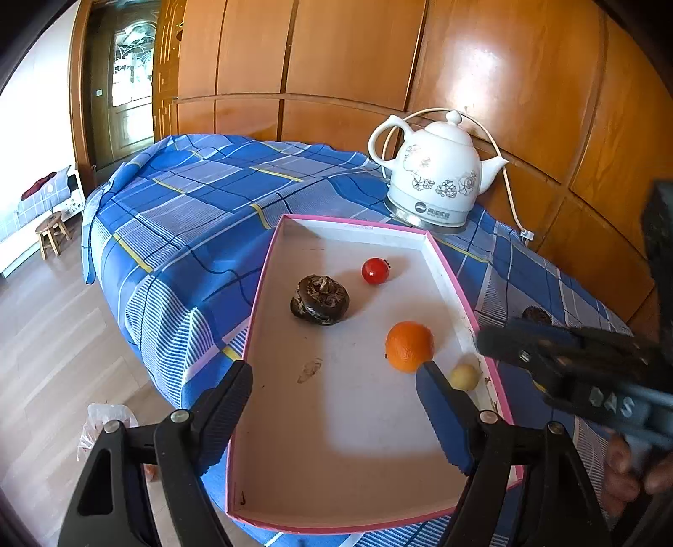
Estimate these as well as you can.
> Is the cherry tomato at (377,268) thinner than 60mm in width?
Yes.
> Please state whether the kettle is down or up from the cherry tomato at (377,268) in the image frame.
Up.
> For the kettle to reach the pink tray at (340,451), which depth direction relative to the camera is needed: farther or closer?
Closer.
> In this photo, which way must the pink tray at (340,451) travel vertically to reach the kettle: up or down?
Up.
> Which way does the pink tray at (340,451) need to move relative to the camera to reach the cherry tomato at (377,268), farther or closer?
Farther.
